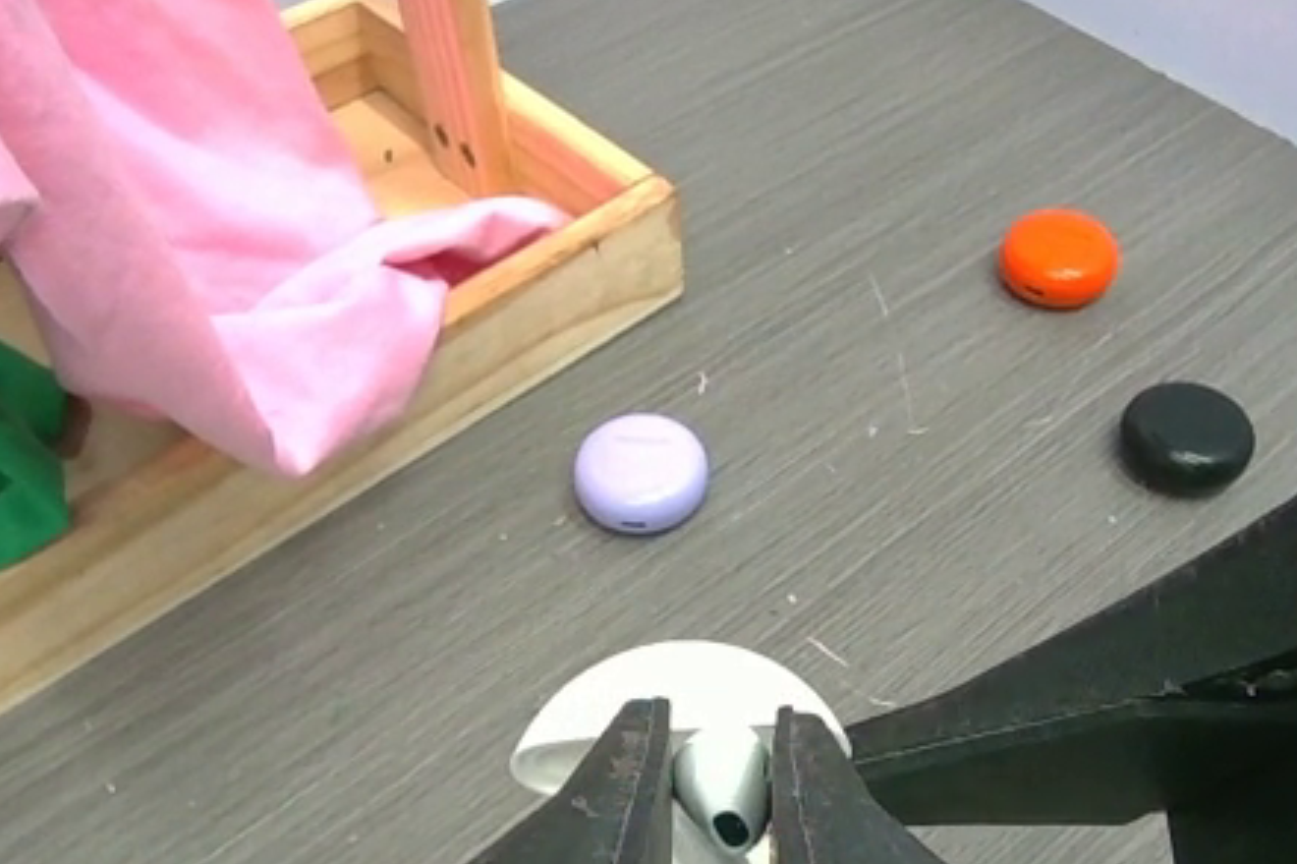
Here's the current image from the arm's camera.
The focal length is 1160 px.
the purple case at column 641, row 479 grasp width (millimetres):
47
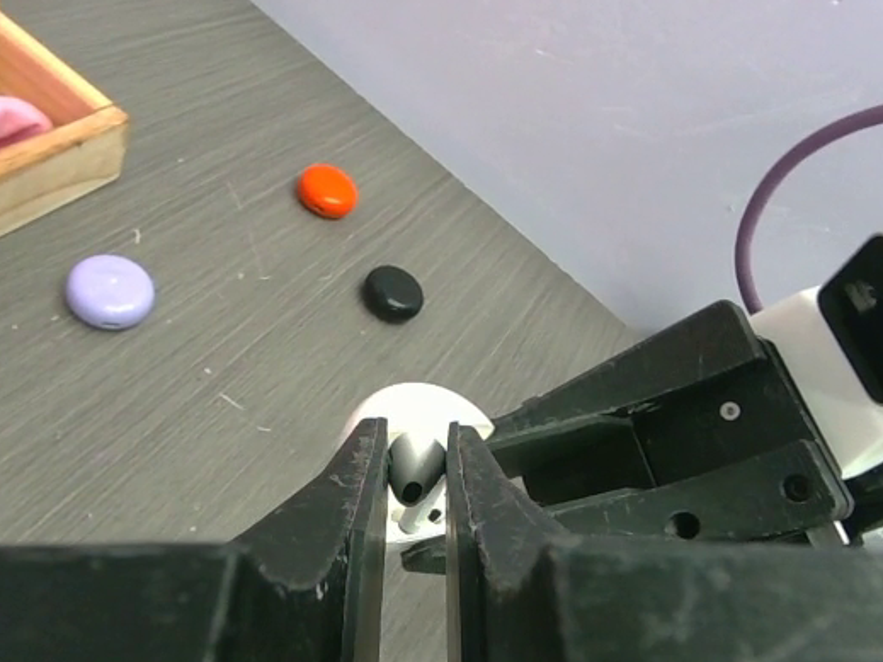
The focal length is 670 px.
the orange puck at column 327, row 191 grasp width (millimetres):
49
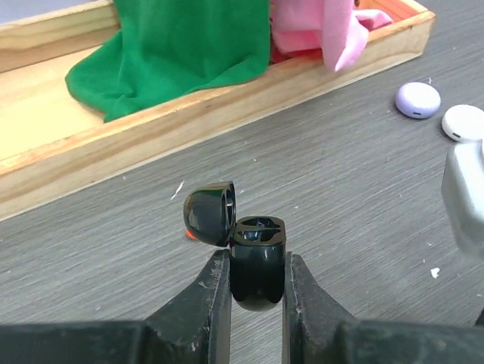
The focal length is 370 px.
the purple puck at column 416, row 100 grasp width (millimetres):
49
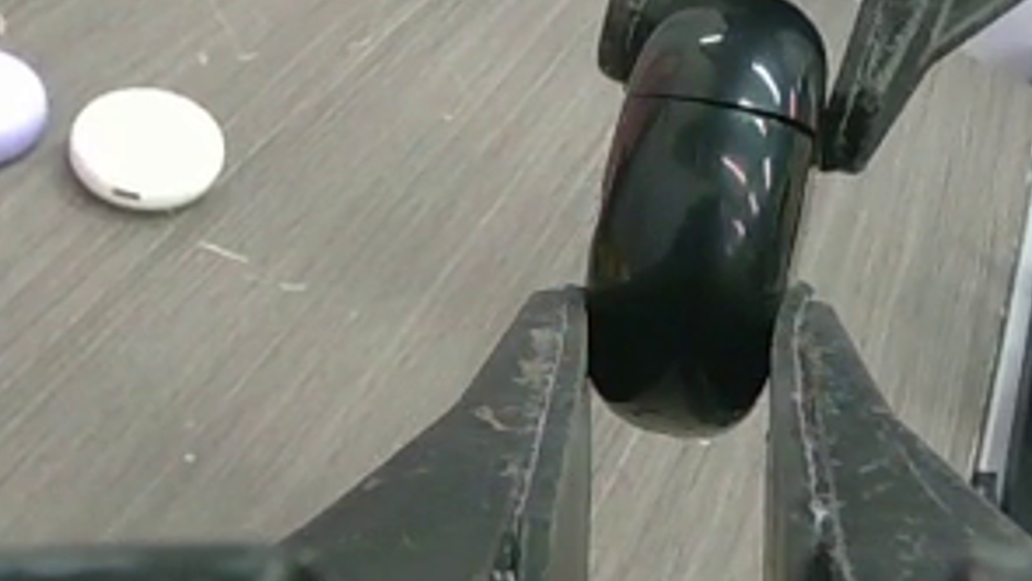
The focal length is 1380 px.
the white puck at column 145, row 145 grasp width (millimetres):
48
